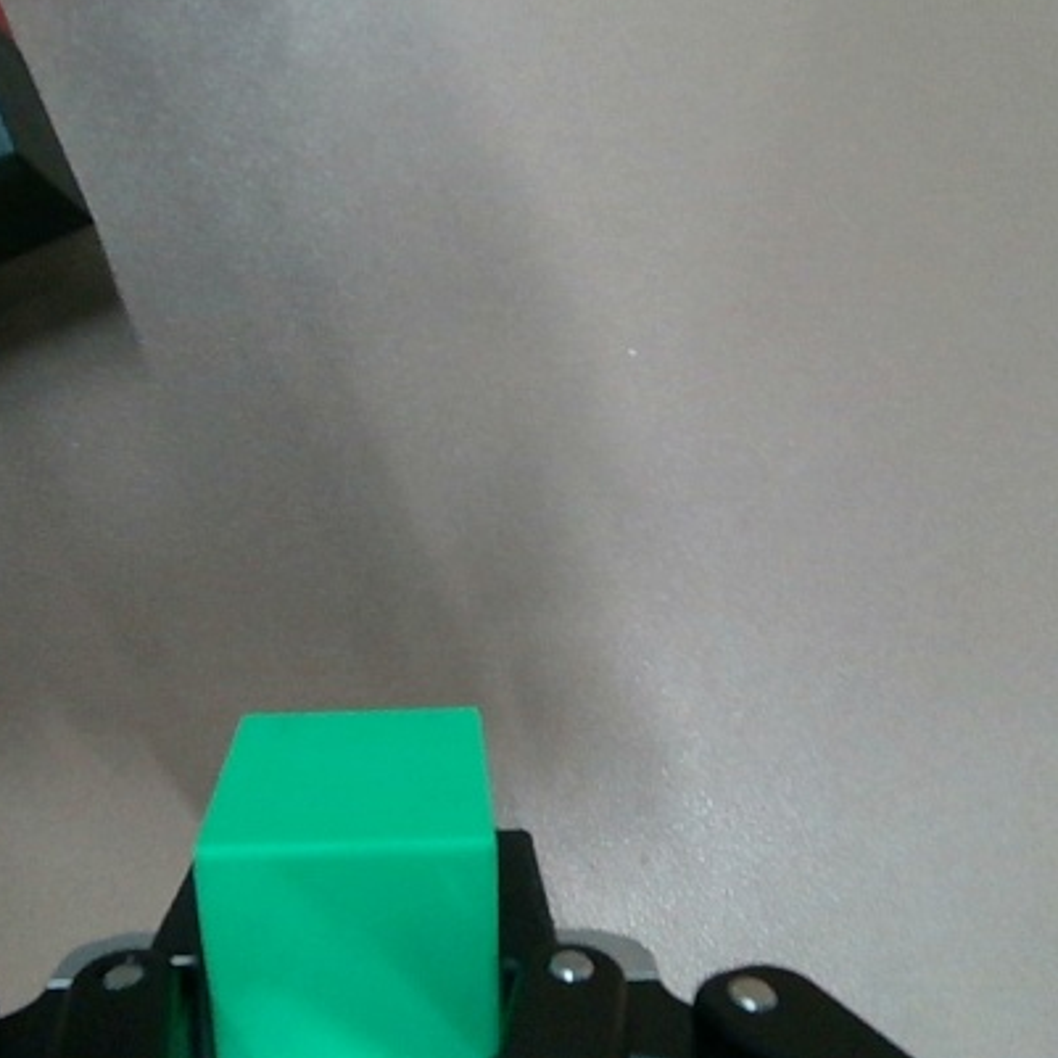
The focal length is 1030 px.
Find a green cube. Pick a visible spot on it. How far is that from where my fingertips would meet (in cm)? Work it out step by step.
Where the fingertips would meet: pixel (369, 882), depth ≈ 16.4 cm
Green cube: pixel (344, 848), depth ≈ 12.0 cm
Forward = object depth − fingertip depth = 12.0 − 16.4 = -4.4 cm
Right of the fingertips ≈ 0.0 cm
Down from the fingertips ≈ -2.0 cm
Straight-line distance = √(forward² + right² + down²) = √((-4.4)² + 0.0² + (-2.0)²) = 4.8 cm
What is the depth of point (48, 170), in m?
0.165
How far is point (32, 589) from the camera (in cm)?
18.5
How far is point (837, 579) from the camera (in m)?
0.186
